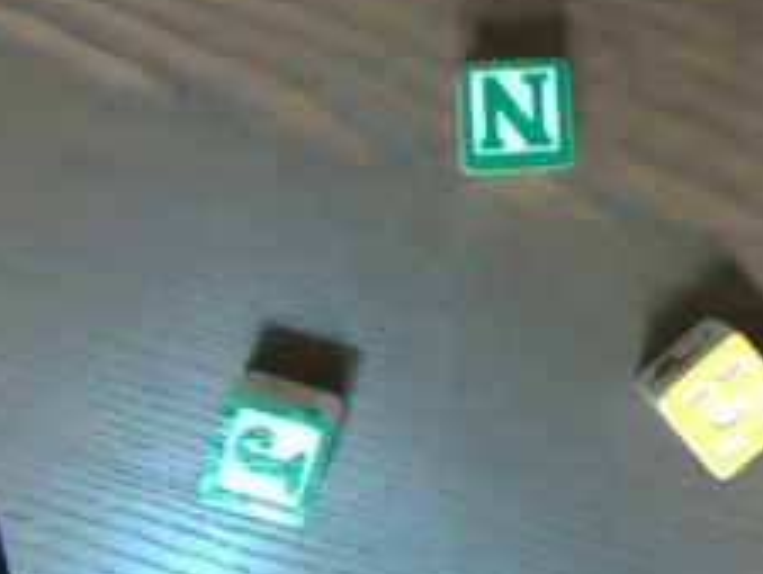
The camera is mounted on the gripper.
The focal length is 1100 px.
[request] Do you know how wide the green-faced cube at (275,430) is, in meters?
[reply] My estimate is 0.029 meters.
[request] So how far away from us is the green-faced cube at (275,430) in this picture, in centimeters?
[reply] 29.0 centimeters, roughly.
